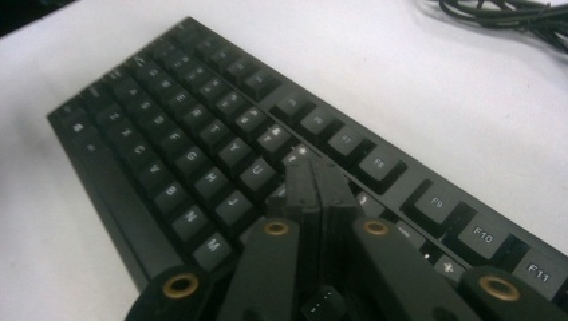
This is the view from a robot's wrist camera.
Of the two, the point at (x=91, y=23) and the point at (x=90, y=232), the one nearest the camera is the point at (x=90, y=232).
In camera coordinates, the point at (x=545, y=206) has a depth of one hundred thirty-one millimetres.
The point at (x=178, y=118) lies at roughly one hundred seventy millimetres from the camera.
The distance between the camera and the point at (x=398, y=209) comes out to one hundred twenty-one millimetres.
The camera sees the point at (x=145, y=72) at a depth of one hundred ninety-seven millimetres.
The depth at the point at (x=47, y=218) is one hundred seventy-four millimetres.
